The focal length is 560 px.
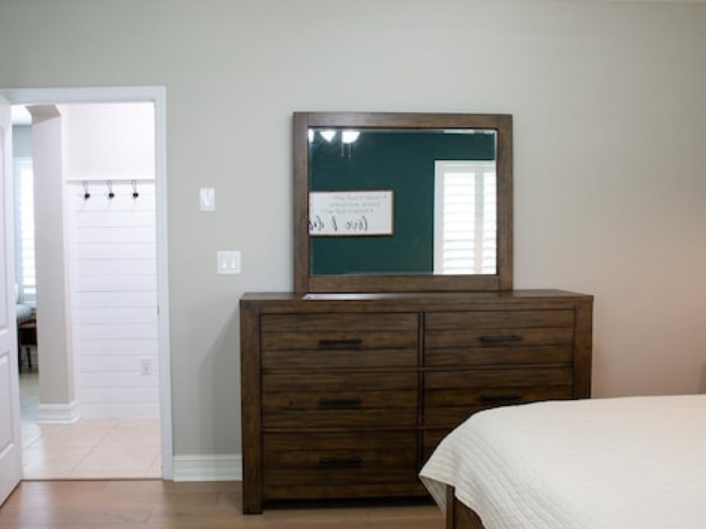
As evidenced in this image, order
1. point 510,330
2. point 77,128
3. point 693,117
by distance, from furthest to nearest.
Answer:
point 77,128, point 693,117, point 510,330

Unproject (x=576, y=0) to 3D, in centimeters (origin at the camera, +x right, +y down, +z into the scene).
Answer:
(117, -139, 307)

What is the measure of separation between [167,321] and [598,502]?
2.27m

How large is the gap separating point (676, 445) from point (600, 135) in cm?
204

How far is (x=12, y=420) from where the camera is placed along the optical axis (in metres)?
2.76

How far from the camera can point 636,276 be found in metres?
3.21

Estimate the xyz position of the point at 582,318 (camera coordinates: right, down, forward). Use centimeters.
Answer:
(107, 25, 271)

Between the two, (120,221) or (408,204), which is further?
(120,221)

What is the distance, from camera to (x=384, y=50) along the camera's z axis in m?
2.96

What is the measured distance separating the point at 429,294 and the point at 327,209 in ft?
2.23

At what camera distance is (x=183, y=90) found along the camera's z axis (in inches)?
113

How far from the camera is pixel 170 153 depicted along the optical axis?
9.45 feet

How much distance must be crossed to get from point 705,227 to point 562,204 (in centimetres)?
83

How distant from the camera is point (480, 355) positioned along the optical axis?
266cm

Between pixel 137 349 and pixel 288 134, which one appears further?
pixel 137 349

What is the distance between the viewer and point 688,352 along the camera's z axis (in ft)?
10.8

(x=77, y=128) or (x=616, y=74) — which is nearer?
(x=616, y=74)

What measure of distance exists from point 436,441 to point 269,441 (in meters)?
0.78

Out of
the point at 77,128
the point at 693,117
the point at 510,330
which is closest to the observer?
the point at 510,330

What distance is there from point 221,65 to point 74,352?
239cm

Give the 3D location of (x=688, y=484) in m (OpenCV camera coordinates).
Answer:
(0.74, 0.49, 1.29)

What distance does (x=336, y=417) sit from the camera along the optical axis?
2.59 metres

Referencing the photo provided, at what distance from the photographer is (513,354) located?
2.67 meters
